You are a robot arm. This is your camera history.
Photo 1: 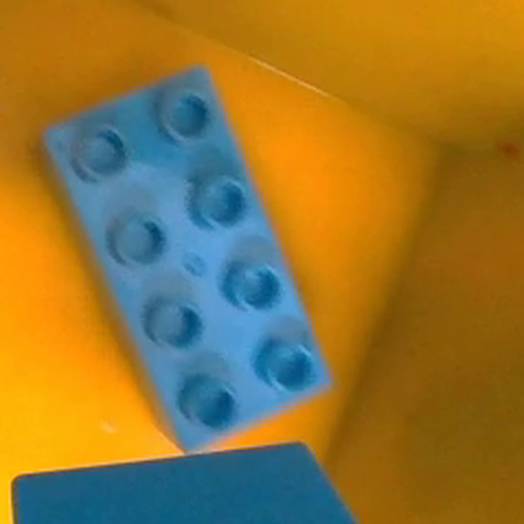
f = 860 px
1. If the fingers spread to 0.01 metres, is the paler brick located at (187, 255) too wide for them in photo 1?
Yes.
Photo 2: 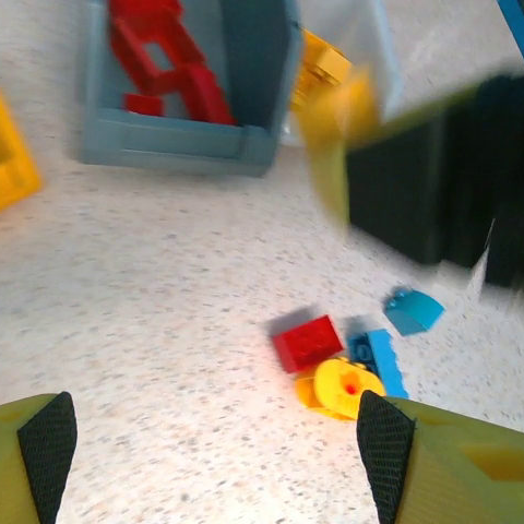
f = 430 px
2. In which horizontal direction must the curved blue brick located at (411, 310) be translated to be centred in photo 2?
Left.
